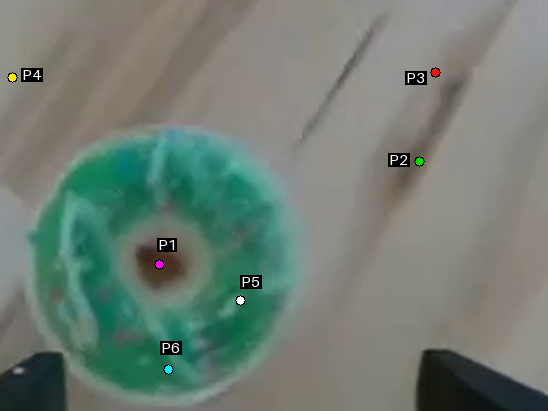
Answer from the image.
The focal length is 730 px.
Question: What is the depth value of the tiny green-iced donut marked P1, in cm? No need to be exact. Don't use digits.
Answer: Thirteen centimetres

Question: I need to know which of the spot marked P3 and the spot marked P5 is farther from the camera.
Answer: The spot marked P3

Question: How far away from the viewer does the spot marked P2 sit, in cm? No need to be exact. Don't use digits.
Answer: Fifteen centimetres

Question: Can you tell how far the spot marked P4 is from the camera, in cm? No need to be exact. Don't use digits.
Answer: Fourteen centimetres

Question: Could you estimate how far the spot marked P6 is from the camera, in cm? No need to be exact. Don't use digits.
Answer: Twelve centimetres

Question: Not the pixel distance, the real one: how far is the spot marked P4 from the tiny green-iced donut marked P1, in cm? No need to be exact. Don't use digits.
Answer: Five centimetres

